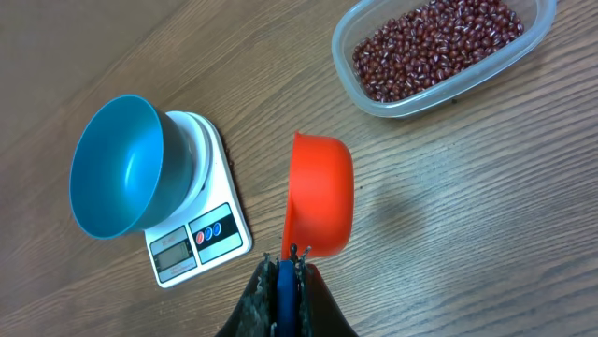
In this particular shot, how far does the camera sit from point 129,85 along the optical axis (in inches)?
21.22

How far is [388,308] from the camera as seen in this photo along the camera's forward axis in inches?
11.20

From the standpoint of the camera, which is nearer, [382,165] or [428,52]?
[428,52]

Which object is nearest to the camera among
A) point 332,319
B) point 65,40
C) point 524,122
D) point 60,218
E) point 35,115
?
point 332,319

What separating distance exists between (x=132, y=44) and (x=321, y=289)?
2.070 feet

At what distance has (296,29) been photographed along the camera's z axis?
1.301ft

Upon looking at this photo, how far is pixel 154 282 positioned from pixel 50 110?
0.487 metres

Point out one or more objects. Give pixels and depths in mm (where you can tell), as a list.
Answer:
- orange scoop (319,195)
- clear tub (375,106)
- beans (434,47): 266 mm

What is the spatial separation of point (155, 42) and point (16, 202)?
46.9 centimetres

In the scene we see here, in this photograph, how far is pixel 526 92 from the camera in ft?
0.879

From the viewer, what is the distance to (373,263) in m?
0.298

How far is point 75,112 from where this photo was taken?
0.605m

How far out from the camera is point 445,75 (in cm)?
25.5

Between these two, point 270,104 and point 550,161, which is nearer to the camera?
point 550,161

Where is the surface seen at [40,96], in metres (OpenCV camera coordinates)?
(-0.516, -0.142, 0.606)

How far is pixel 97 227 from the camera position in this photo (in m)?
0.355

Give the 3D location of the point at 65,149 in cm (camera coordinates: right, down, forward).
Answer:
(-45.5, -3.5, 59.3)

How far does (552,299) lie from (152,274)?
17.61 inches
